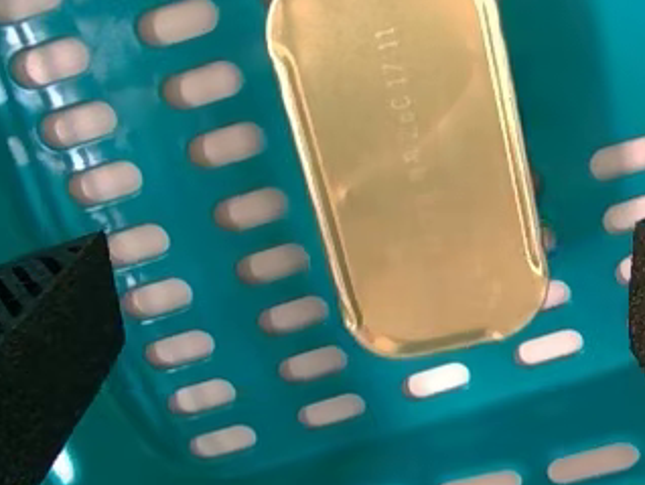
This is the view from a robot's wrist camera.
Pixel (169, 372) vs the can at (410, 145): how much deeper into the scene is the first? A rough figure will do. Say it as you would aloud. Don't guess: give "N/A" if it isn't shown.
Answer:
Eighty-five millimetres.
